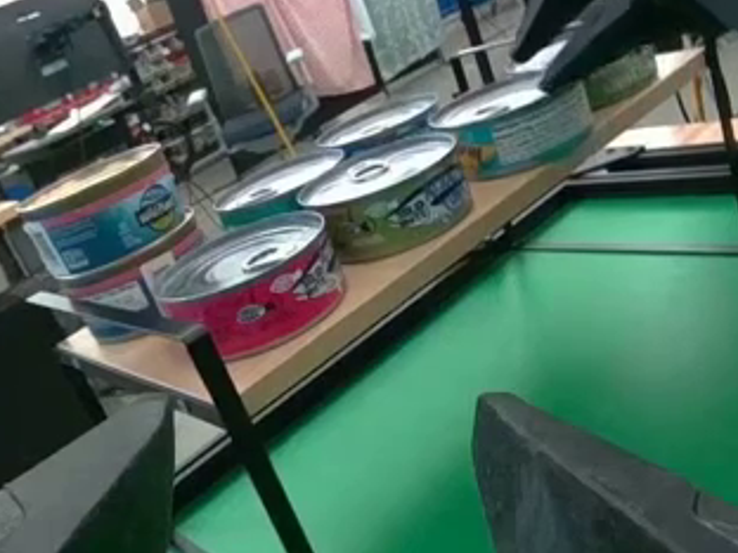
Q: In this picture, how far from the camera is the spot at pixel (639,258), in cm? Leave out the unit.
A: 61.1
Q: Length of the straight line joining the spot at pixel (471,1) and the spot at pixel (639,258), in cm? Leave out the unit.
A: 418.6
Q: What is the depth value of the spot at pixel (445,124), in cm? Leave out the unit.
A: 43.6
Q: What's the z-distance of the spot at pixel (471,1) from the camera, in cm? Leave out the unit.
A: 448.4
